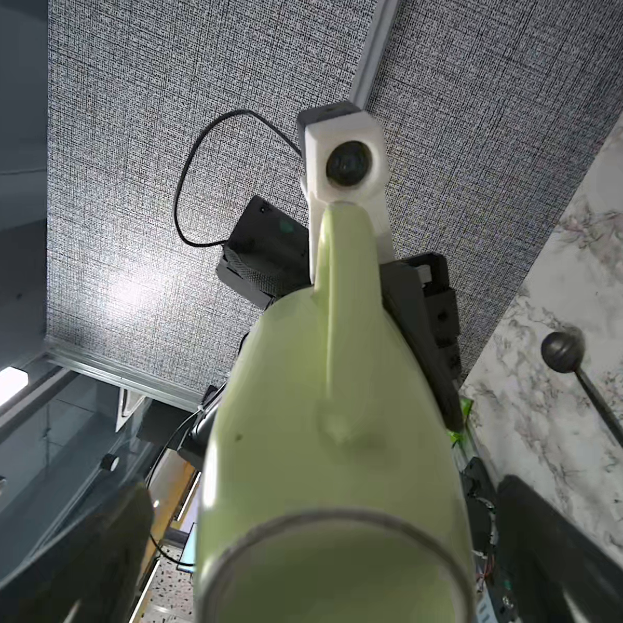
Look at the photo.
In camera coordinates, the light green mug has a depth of 6.4 cm.
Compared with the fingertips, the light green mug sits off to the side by 0.3 cm right.
